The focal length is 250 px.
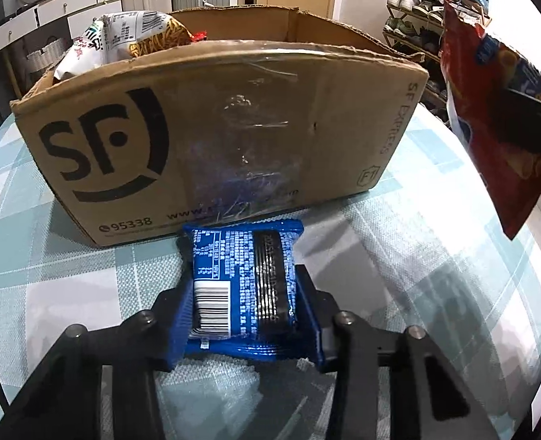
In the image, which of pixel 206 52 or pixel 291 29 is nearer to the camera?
pixel 206 52

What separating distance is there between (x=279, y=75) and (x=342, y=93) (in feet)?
0.140

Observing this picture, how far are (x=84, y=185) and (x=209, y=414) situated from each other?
164 mm

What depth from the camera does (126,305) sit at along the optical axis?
0.153m

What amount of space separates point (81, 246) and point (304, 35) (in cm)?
33.7

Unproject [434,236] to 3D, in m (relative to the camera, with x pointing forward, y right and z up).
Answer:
(0.229, 0.182, -0.021)

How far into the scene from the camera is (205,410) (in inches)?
4.77

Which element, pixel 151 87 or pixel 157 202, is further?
pixel 157 202

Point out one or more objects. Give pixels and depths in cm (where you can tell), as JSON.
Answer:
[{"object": "box", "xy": [214, 130], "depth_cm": 12.1}, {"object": "bench", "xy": [434, 259], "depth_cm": 21.2}, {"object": "blue packet", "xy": [244, 279]}]

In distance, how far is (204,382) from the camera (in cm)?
13.3

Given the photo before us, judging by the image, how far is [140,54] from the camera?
0.147m

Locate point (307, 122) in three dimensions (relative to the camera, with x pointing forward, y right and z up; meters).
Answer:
(0.137, 0.023, 0.057)

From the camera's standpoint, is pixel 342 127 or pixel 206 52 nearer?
pixel 206 52

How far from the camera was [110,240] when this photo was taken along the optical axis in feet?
0.548

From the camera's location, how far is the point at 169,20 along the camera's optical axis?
0.136m

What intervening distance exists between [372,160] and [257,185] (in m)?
0.103

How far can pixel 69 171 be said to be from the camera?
4.05 inches

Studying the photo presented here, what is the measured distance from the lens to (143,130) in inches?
4.13
